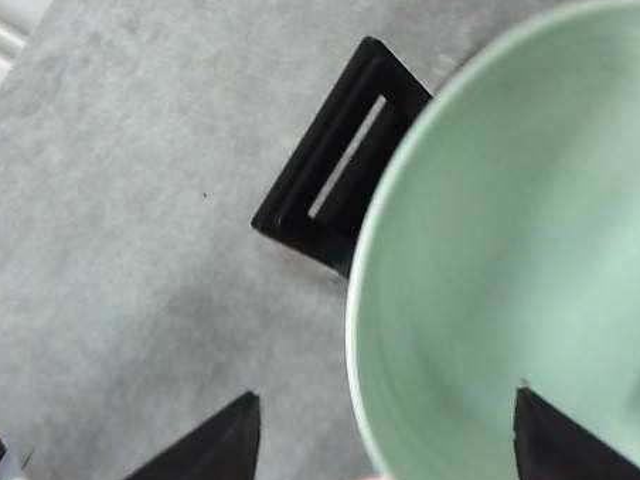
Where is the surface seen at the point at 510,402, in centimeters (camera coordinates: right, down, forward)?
(7.2, 6.1, 23.3)

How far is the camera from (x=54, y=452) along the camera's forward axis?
494 millimetres

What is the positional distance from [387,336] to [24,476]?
1.358 feet

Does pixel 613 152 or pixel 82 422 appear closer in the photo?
pixel 613 152

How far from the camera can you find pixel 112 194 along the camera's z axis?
0.546 m

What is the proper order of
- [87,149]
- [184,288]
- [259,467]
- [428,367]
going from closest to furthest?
[428,367], [259,467], [184,288], [87,149]

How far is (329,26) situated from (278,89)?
0.192ft

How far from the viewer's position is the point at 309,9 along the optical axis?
1.585 feet

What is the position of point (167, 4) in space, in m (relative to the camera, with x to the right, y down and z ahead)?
(-0.131, -0.205, 0.582)

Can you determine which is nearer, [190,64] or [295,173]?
[295,173]

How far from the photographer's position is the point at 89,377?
496 mm

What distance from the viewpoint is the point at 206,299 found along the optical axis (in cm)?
45.4

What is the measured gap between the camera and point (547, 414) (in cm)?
10.2

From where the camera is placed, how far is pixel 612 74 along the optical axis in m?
0.208

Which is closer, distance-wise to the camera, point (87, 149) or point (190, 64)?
point (190, 64)

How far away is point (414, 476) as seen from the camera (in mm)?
208

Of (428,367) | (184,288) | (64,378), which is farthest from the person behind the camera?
(64,378)

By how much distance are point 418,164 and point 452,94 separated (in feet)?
0.074

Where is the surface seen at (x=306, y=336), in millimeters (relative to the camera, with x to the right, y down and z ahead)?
(-8, 60, 398)

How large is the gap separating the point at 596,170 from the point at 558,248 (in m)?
0.031

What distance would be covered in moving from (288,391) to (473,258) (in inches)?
8.16

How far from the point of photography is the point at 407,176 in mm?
185

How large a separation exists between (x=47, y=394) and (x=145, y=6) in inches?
13.55
